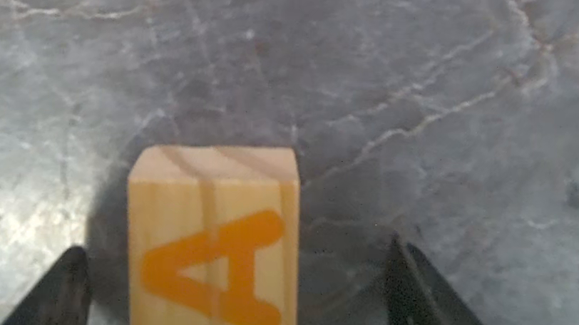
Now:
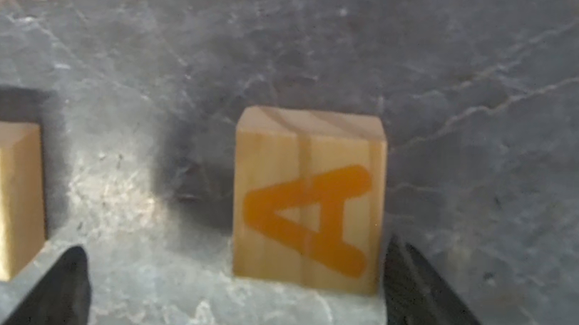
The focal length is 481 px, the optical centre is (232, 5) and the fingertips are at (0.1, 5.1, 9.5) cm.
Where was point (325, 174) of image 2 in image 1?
[232, 224]
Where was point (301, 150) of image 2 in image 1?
[203, 197]
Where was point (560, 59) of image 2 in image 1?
[473, 75]
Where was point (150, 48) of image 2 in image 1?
[29, 86]
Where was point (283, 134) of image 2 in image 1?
[182, 181]
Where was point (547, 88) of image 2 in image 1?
[462, 105]
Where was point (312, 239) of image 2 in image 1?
[220, 299]
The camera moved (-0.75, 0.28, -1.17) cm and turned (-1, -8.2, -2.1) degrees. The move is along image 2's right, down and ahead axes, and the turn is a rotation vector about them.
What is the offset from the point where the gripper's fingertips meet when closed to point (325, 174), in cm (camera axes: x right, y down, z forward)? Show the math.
Match in image 1: (232, 224)
Lens distortion: small
Corrected for the turn = (232, 224) rotated by (1, 8.2, 2.1) degrees = (293, 217)
Shift in y = 217 - 174 = 43 px
Pixels from centre = 217 - 5 = 212 px
Depth = (focal length · move down - pixels from centre · move ahead) / shift = (481 · 0.28 - 212 · (-1.17)) / 43 = (134.68 - (-248.04)) / 43 = 382.72 / 43 = 8.9 cm
Right of the camera ≈ 1.7 cm
Down from the camera ≈ 2.9 cm
Offset = (right, down, depth) - fingertips = (1.7, 2.9, 8.9) - (0.1, 5.1, 9.5) = (1.6, -2.2, -0.6) cm
If I closed now, would that point be between the fingertips? no
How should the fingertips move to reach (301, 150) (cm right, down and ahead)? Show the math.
Match in image 1: (203, 197)
Lens distortion: small
Corrected for the turn = (203, 197) rotated by (1, 8.2, 2.1) degrees = (265, 188)
Shift in y = 188 - 150 = 38 px
Pixels from centre = 188 - 5 = 183 px
Depth = (focal length · move down - pixels from centre · move ahead) / shift = (481 · 0.28 - 183 · (-1.17)) / 38 = (134.68 - (-214.11)) / 38 = 348.79 / 38 = 9.2 cm
Right of the camera ≈ 1.3 cm
Down from the camera ≈ 2.6 cm
Offset = (right, down, depth) - fingertips = (1.3, 2.6, 9.2) - (0.1, 5.1, 9.5) = (1.2, -2.5, -0.3) cm
If I closed now, would that point be between the fingertips? no
